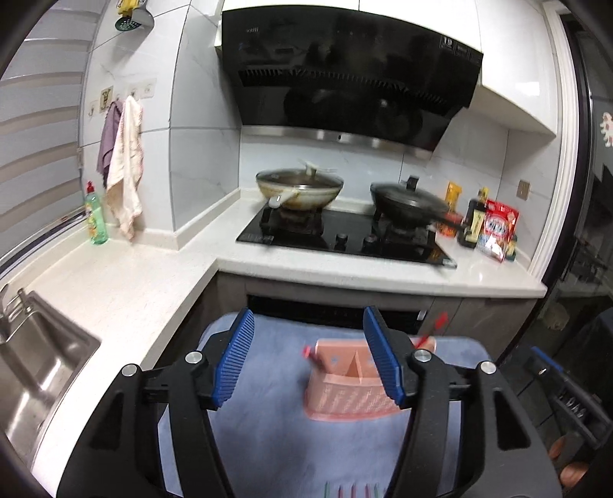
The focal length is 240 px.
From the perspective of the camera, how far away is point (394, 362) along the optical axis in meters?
0.074

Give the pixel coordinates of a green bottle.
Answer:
(95, 214)

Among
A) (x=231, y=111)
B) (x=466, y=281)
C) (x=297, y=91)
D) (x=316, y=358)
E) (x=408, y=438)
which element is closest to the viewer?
(x=408, y=438)

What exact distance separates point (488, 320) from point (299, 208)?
86.3 cm

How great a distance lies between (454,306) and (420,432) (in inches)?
31.61

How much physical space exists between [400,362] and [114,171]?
29.37 inches

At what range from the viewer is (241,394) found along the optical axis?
340 mm

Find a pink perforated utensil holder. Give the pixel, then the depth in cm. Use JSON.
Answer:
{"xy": [346, 387], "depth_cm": 25.9}

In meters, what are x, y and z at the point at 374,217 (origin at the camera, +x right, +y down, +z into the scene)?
(0.294, -0.138, 0.992)

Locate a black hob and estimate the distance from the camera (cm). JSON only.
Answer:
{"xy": [345, 238], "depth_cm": 74.5}

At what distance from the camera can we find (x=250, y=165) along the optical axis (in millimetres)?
1086

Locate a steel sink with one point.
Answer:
(34, 367)

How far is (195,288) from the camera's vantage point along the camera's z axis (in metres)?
0.507

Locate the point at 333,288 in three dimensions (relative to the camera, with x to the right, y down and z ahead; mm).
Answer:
(74, 113, 657)

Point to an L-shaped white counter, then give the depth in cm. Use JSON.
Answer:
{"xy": [127, 290], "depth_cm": 43.8}

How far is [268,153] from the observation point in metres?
1.053

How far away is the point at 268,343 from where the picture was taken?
45.6cm

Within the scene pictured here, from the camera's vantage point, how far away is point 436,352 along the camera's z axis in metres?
0.459

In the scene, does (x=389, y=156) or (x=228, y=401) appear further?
(x=389, y=156)

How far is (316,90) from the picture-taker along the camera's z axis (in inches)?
29.93

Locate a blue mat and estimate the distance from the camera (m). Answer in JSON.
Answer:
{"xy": [267, 433], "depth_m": 0.282}

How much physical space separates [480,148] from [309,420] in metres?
1.380

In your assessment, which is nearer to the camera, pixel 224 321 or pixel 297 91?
pixel 224 321
